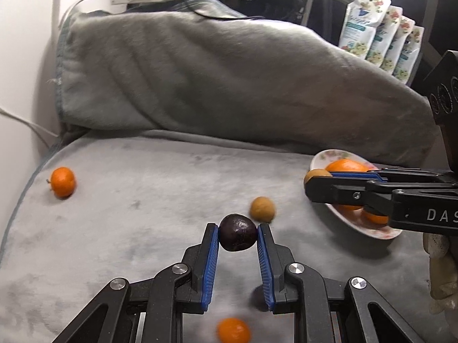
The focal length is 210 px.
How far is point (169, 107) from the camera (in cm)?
28.3
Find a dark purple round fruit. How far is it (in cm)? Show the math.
Location: (237, 229)
Opposite edges: (238, 214), (238, 251)
Size in the image = 251 − 214 = 37 px
True size ≈ 2.2 cm
Depth = focal length × true size / size in the image = 210 × 2.2 / 37 = 12.5 cm
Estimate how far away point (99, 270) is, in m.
0.145
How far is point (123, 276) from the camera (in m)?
0.150
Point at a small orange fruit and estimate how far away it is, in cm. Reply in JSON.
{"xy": [233, 332], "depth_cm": 12.2}
